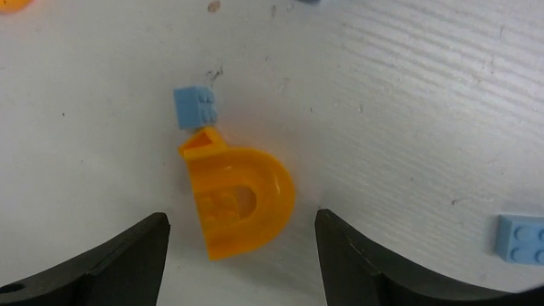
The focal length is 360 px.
If I draw an arrow from the gripper to the light blue brick at (520, 233), does it point right or left?
right
If you scatter-plot the objects' pixel coordinates on matplotlib's default y-up axes without inverting them, which of the blue cube at (194, 100) or the light blue brick at (520, 233) is plotted lower?
the blue cube
Turn the photo upside down with a half-turn. Is the blue cube at (194, 100) then to the right or left of the light blue brick at (520, 233)?
right
